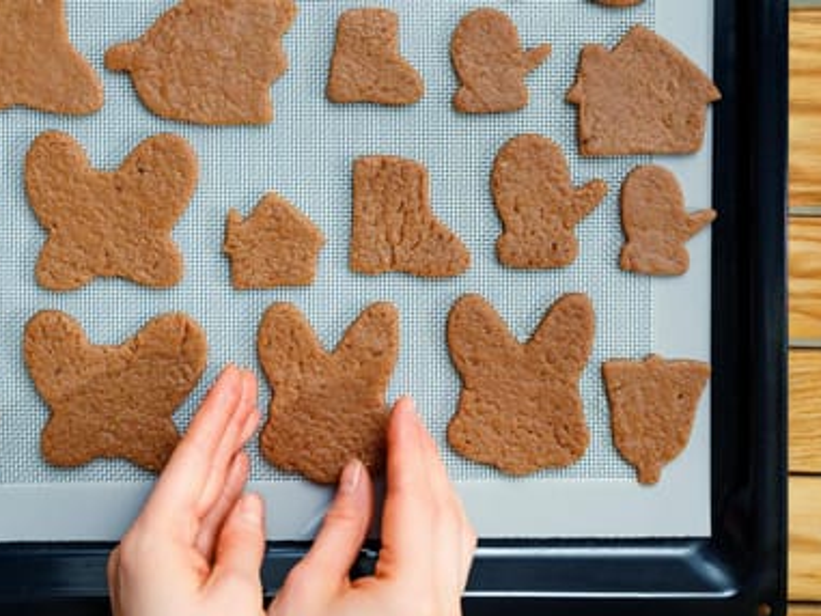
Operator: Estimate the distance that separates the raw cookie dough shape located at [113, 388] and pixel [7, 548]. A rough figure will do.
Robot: about 8 cm
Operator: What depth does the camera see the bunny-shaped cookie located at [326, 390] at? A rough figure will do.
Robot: about 65 cm
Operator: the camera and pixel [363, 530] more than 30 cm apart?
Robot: yes
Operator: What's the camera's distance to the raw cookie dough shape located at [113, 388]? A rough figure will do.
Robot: about 65 cm
